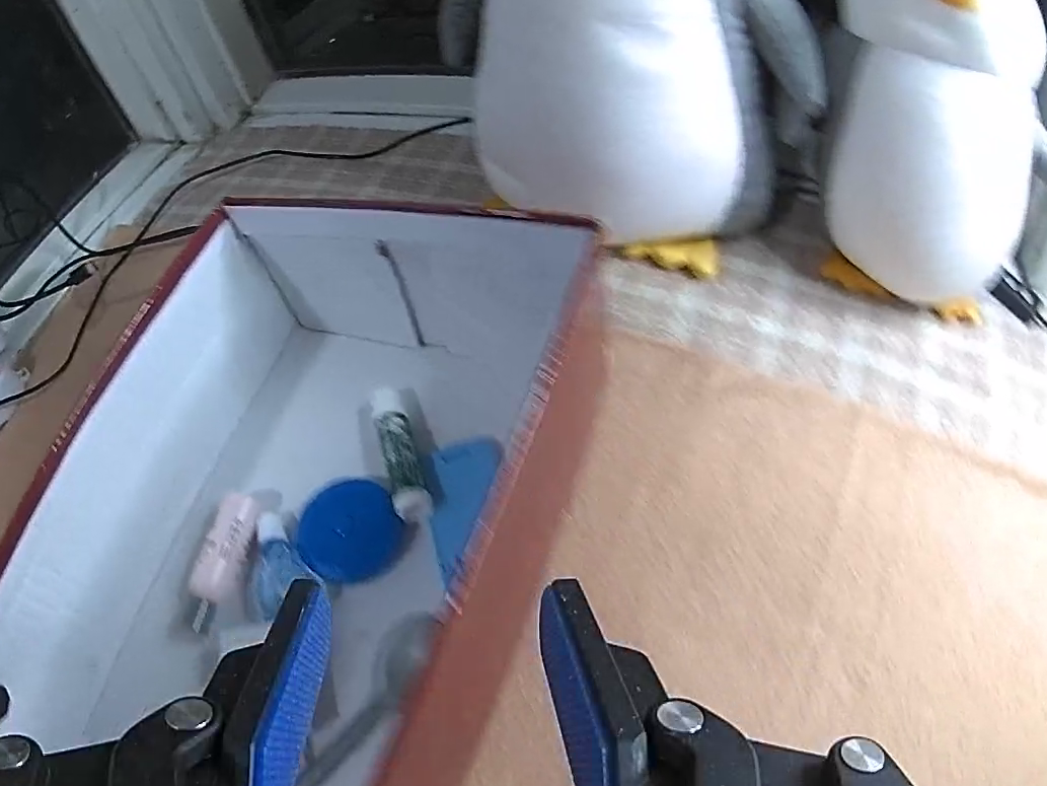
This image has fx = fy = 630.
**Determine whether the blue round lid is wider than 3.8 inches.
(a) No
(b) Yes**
a

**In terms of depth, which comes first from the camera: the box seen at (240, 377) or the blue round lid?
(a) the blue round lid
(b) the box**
a

